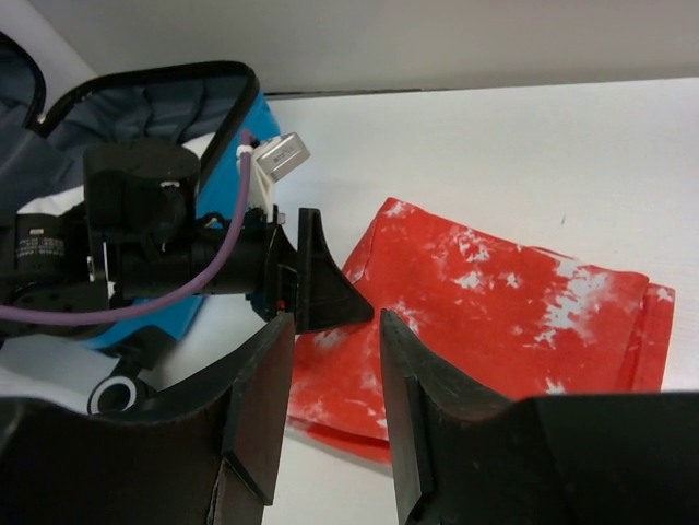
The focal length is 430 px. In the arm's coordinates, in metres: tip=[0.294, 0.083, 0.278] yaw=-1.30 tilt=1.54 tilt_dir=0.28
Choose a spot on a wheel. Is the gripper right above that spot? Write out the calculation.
Wheel: at (115, 394)
Where the gripper would land: (444, 477)
Offset right in the picture ~ -0.312 m
Offset up in the picture ~ 0.089 m
Picture right, in the arm's axes = (cos(yaw), sin(yaw)) = (cos(-1.30), sin(-1.30)) = (0.267, -0.964)
Picture up, in the arm's axes = (-sin(yaw), cos(yaw)) = (0.964, 0.267)
Move = offset right * picture right + offset up * picture up = -0.312 * (0.267, -0.964) + 0.089 * (0.964, 0.267) = (0.002, 0.325) m
Target = tip + move = (0.294, 0.083) + (0.002, 0.325) = (0.296, 0.408) m
Length of the move = sqrt(0.002**2 + 0.325**2) = 0.325 m
Lined up (within 0.02 m)? 0.325 >= 0.02, so no
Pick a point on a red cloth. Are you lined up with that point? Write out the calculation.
Red cloth: at (535, 322)
Where the gripper would land: (444, 477)
Offset right in the picture ~ 0.092 m
Offset up in the picture ~ 0.097 m
Picture right, in the arm's axes = (cos(yaw), sin(yaw)) = (cos(-1.30), sin(-1.30)) = (0.267, -0.964)
Picture up, in the arm's axes = (-sin(yaw), cos(yaw)) = (0.964, 0.267)
Move = offset right * picture right + offset up * picture up = 0.092 * (0.267, -0.964) + 0.097 * (0.964, 0.267) = (0.118, -0.063) m
Target = tip + move = (0.294, 0.083) + (0.118, -0.063) = (0.412, 0.020) m
Length of the move = sqrt(0.118**2 + (-0.063)**2) = 0.134 m
Lined up (within 0.02 m)? 0.134 >= 0.02, so no
